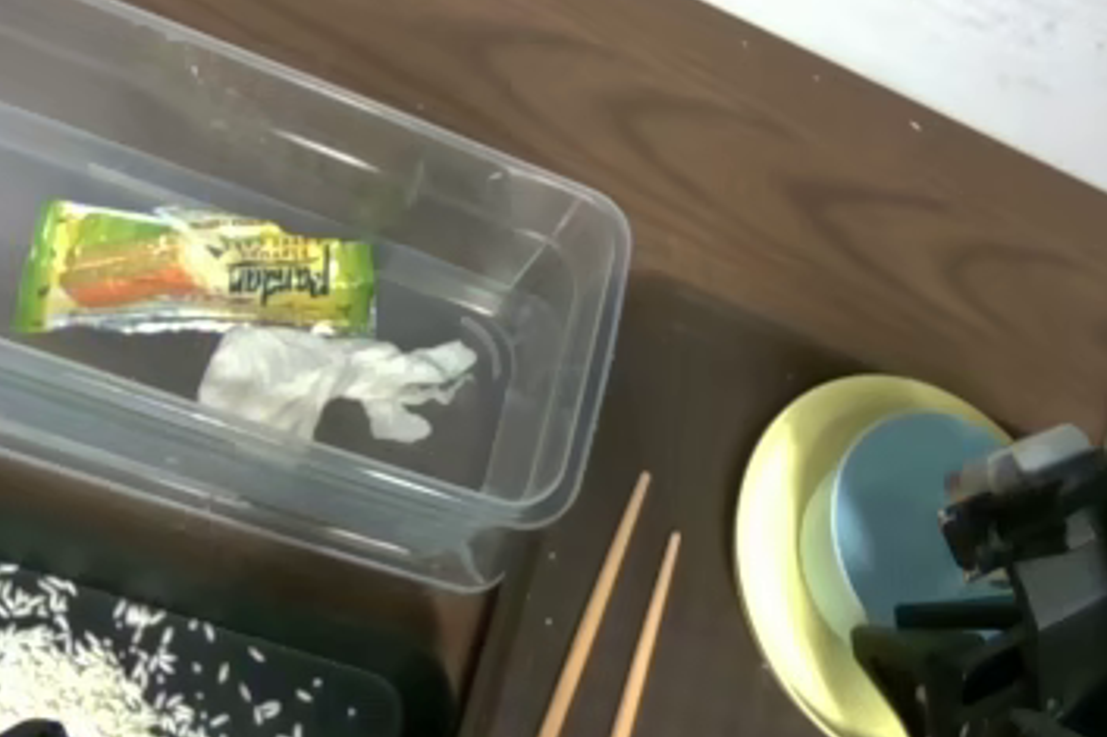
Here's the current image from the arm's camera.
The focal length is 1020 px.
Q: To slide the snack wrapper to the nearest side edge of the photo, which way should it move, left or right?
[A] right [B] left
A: [B] left
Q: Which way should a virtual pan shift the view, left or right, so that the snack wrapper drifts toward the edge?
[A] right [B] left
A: [A] right
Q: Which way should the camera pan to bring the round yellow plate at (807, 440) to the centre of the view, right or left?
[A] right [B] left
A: [A] right
